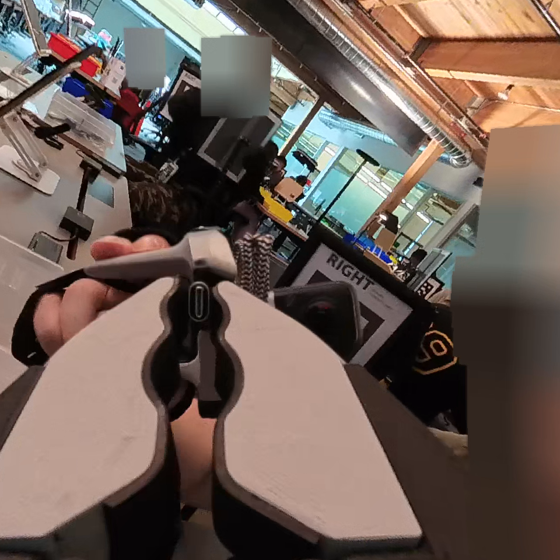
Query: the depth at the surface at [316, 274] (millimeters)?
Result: Depth: 901 millimeters.
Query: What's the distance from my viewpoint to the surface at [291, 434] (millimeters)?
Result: About 79 millimeters from the camera.
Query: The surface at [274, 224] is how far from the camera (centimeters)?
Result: Roughly 512.2 centimeters.
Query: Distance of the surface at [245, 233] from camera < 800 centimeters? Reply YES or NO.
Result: YES
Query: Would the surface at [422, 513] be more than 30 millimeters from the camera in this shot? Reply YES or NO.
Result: YES
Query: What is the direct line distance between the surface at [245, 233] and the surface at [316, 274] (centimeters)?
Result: Around 378.2 centimeters.
